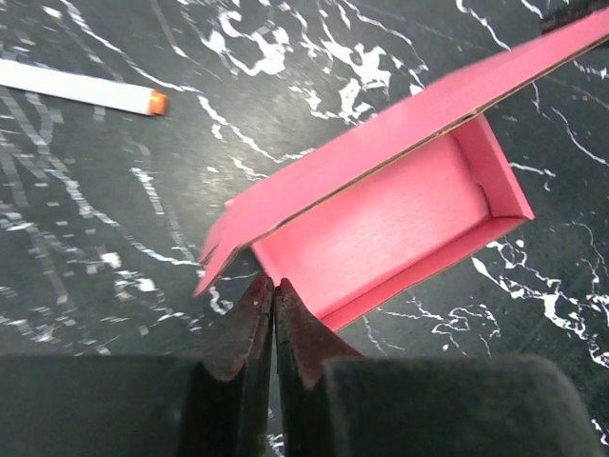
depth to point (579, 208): 24 cm
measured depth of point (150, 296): 21 cm
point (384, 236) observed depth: 22 cm
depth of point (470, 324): 23 cm
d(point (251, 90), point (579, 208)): 20 cm
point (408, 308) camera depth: 23 cm
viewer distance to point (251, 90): 21 cm
